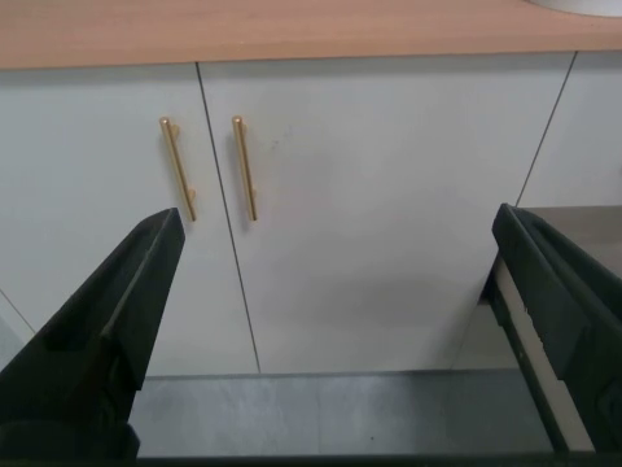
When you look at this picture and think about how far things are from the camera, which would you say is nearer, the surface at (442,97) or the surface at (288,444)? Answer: The surface at (442,97)
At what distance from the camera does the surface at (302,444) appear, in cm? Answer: 88.4 centimeters
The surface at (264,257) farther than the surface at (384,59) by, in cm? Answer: 20.4 centimeters
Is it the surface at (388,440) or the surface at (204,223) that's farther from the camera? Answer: The surface at (388,440)
